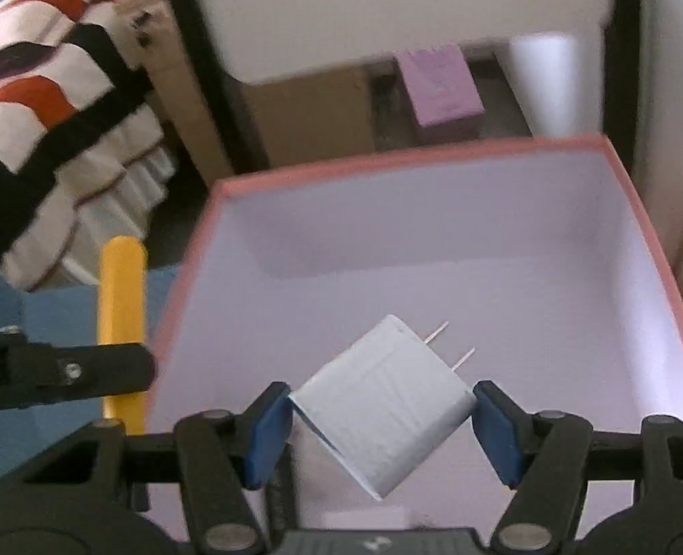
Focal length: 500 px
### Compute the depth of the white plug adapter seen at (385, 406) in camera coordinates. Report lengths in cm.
12.9 centimetres.

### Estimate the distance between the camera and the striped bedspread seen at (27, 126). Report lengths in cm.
68.4 centimetres.

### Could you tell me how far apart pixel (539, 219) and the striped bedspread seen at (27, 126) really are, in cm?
77.4 centimetres.

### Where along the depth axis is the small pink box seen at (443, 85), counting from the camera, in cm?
112.2 centimetres.

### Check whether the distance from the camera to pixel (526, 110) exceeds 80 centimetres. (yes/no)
Yes.

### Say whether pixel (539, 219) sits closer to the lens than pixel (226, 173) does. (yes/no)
Yes.

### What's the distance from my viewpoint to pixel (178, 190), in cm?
123.8 centimetres.

